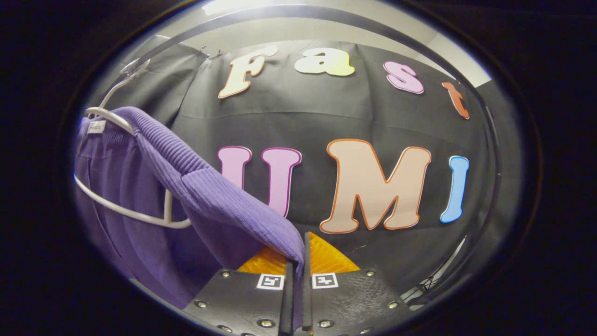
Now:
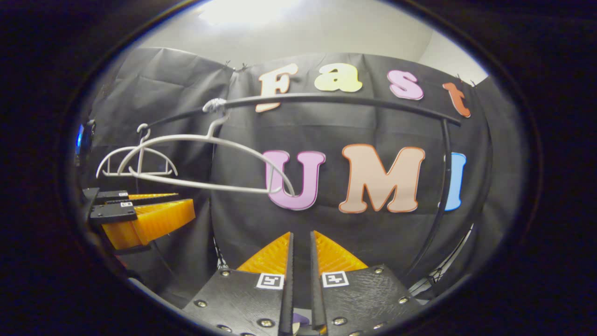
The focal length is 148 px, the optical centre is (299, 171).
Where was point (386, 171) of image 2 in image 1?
[386, 176]
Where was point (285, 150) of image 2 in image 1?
[247, 147]
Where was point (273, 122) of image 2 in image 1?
[236, 109]
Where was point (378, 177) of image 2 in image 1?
[376, 184]
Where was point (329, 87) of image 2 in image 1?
[312, 70]
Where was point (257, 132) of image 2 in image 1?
[216, 123]
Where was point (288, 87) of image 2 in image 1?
[262, 69]
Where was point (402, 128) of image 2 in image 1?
[403, 122]
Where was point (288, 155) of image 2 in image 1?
[249, 153]
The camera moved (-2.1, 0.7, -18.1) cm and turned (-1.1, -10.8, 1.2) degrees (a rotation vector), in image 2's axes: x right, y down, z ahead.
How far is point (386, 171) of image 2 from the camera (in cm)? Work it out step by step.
Match in image 1: (386, 176)
Lens distortion: too large to triangulate
Depth by eye ≈ 50.2 cm
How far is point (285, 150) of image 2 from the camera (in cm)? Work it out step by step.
Match in image 1: (247, 147)
Lens distortion: small
With the camera's turn undone = (247, 147) rotated by (1.1, 10.8, -1.2) degrees = (276, 146)
Parallax in x = 276 − 285 = -9 px, too small to triangulate
Depth by eye ≈ 66.1 cm
